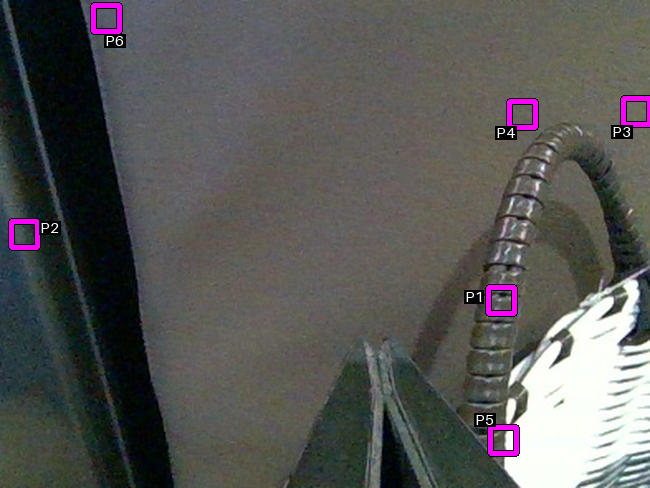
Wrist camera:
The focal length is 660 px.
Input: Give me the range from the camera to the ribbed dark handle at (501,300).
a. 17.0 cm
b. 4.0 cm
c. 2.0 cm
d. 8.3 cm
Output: a. 17.0 cm
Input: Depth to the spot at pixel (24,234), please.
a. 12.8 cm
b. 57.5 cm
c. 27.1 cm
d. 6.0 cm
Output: c. 27.1 cm
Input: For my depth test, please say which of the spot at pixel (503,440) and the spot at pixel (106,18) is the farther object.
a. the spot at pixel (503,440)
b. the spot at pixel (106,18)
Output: b. the spot at pixel (106,18)
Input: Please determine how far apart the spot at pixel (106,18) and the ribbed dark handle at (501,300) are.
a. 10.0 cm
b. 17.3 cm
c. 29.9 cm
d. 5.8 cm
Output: b. 17.3 cm
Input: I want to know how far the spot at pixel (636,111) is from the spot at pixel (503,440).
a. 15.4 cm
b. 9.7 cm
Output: a. 15.4 cm
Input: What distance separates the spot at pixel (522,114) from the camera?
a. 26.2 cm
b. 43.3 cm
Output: a. 26.2 cm
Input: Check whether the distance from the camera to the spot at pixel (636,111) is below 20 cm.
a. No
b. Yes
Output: a. No
